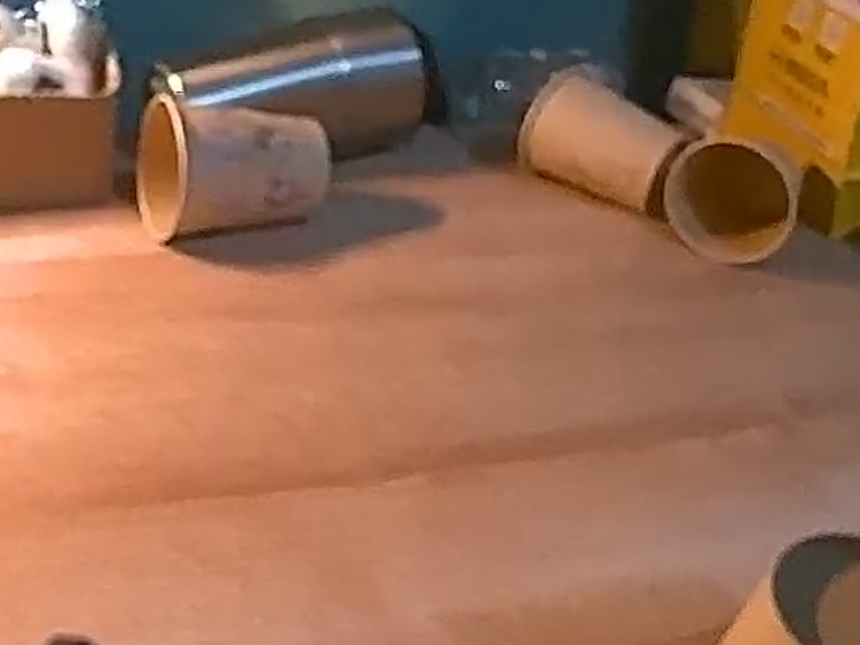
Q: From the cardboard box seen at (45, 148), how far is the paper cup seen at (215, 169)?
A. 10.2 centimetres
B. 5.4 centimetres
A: A
